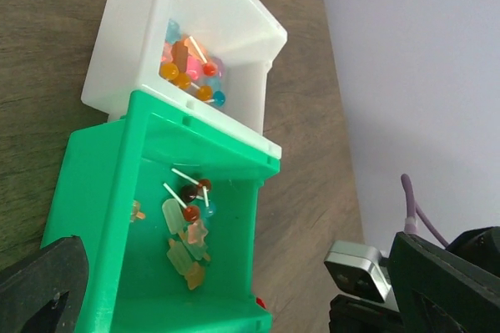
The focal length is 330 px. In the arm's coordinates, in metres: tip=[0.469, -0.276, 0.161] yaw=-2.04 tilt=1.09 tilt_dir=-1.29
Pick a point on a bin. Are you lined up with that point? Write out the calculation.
Bin: pixel (117, 163)
Where the gripper would land if lowered vertically: (103, 241)
Gap right in the image: about 0.005 m
Gap up in the image: about 0.033 m
Image right, in the arm's axes = (cos(yaw), sin(yaw)) = (cos(-2.04), sin(-2.04)) = (-0.452, -0.892)
Image up, in the arm's axes = (-sin(yaw), cos(yaw)) = (0.892, -0.452)
Move = gap right * image right + gap up * image up = 0.005 * (-0.452, -0.892) + 0.033 * (0.892, -0.452) = (0.027, -0.019) m
New position = tip + move = (0.469, -0.276) + (0.027, -0.019) = (0.496, -0.295) m
Distance to move = sqrt(0.027^2 + (-0.019)^2) = 0.033 m
Lined up (within 0.02 m)? 0.033 >= 0.02, so no
